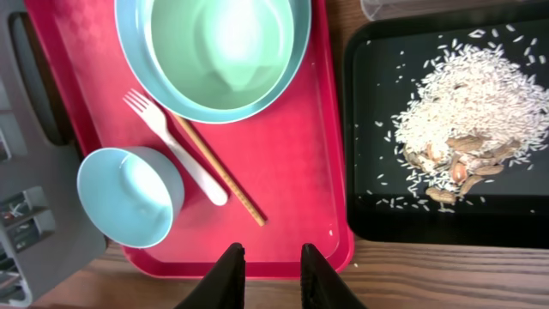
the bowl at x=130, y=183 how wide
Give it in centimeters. about 11.6 cm
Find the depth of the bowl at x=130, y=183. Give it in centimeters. about 34.8 cm
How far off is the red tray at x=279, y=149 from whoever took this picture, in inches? about 11.4 in
